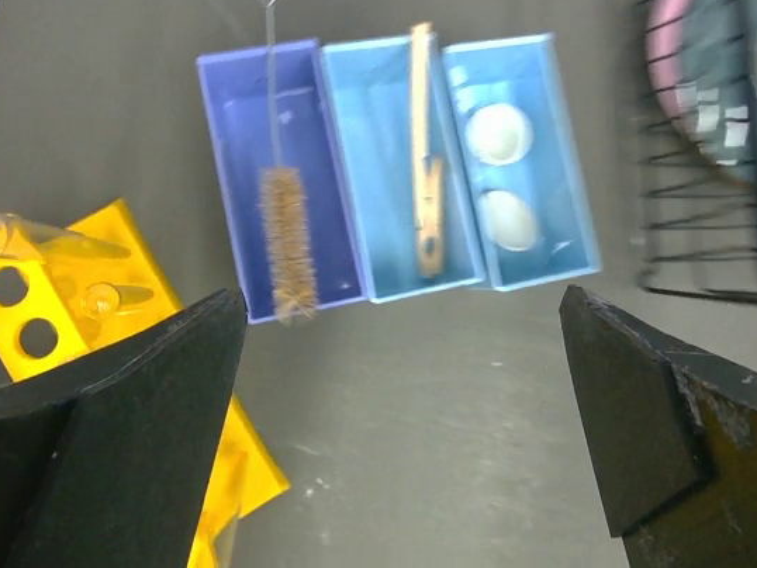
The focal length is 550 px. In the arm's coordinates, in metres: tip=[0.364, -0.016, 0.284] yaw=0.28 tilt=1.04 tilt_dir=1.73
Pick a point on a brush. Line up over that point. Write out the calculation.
Brush: pixel (291, 266)
Spot straight below the gripper: (333, 312)
Gap right in the picture ≈ -0.031 m
Gap up in the picture ≈ 0.027 m
Picture right, in the arm's axes = (cos(yaw), sin(yaw)) = (cos(0.28), sin(0.28)) = (0.961, 0.276)
Picture up, in the arm's axes = (-sin(yaw), cos(yaw)) = (-0.276, 0.961)
Move = gap right · picture right + gap up · picture up = -0.031 · (0.961, 0.276) + 0.027 · (-0.276, 0.961) = (-0.037, 0.017) m
Goal = tip + move = (0.364, -0.016) + (-0.037, 0.017) = (0.327, 0.001) m
Length of the move = √((-0.037)² + 0.017²) = 0.041 m
Already lined up (within 0.02 m)? 0.041 ≥ 0.02, so no
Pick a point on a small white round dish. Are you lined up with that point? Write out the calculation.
Small white round dish: pixel (497, 131)
Spot straight below the gripper: (333, 312)
Gap right in the picture ≈ 0.117 m
Gap up in the picture ≈ 0.134 m
Picture right, in the arm's axes = (cos(yaw), sin(yaw)) = (cos(0.28), sin(0.28)) = (0.961, 0.276)
Picture up, in the arm's axes = (-sin(yaw), cos(yaw)) = (-0.276, 0.961)
Move = gap right · picture right + gap up · picture up = 0.117 · (0.961, 0.276) + 0.134 · (-0.276, 0.961) = (0.075, 0.161) m
Goal = tip + move = (0.364, -0.016) + (0.075, 0.161) = (0.439, 0.145) m
Length of the move = √(0.075² + 0.161²) = 0.178 m
Lined up (within 0.02 m)? 0.178 ≥ 0.02, so no
